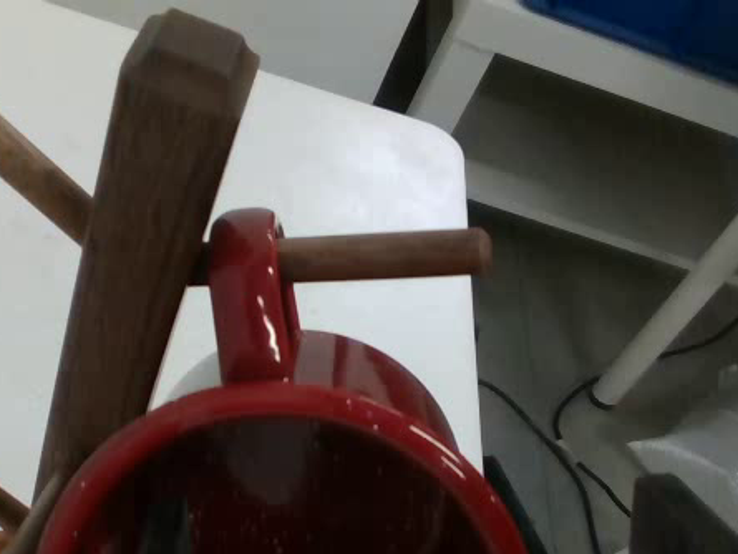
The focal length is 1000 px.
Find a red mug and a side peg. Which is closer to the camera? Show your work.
Red mug: pixel (375, 496), depth ≈ 25.9 cm
Side peg: pixel (382, 257), depth ≈ 20.0 cm
Depths: 20.0 < 25.9
Closer to the camera: side peg
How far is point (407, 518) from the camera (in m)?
0.26
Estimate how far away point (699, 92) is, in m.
1.11
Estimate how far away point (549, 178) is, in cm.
131.0
